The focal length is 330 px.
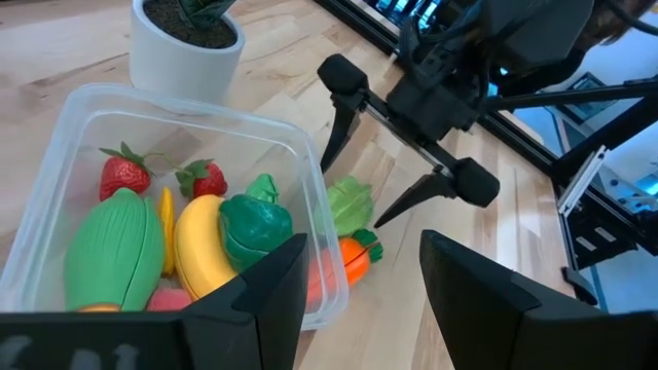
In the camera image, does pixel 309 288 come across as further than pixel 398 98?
No

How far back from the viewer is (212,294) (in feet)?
0.21

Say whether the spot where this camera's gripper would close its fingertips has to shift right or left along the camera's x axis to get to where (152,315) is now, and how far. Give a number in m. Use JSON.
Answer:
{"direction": "left", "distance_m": 0.030}

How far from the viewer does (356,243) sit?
28.4 centimetres

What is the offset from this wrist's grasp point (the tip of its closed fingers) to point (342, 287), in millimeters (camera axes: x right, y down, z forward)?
(-3, 44, 103)

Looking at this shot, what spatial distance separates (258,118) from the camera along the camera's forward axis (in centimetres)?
26.7

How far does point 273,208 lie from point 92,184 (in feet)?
0.42

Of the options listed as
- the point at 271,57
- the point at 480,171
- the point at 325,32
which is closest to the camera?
the point at 480,171

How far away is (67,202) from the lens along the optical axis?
184mm

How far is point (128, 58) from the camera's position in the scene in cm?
33.4

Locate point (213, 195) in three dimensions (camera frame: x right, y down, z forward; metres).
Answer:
(-0.089, 0.006, 0.250)

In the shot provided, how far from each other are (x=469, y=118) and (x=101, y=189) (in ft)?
0.86

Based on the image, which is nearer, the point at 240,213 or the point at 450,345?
the point at 450,345

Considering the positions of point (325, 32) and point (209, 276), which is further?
point (325, 32)

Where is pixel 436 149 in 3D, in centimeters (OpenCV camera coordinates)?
(9.3, -3.5, 29.7)

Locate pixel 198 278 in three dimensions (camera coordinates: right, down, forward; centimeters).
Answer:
(-8.5, 5.7, 21.0)

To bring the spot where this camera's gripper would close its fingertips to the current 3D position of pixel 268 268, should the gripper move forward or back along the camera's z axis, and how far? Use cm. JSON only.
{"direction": "back", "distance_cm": 3.2}

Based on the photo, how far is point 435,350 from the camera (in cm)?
29.8

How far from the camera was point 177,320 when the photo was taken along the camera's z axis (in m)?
0.04

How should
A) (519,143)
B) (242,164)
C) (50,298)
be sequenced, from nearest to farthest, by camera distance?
(50,298) < (242,164) < (519,143)

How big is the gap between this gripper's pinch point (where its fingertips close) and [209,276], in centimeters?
13.9

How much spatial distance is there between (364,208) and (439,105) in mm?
120

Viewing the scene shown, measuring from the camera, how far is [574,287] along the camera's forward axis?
0.47m

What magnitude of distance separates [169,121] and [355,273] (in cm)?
18.4

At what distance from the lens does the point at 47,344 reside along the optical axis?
3.6 cm

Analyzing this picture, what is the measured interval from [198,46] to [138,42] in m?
0.05

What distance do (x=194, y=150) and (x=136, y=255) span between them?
0.11 m
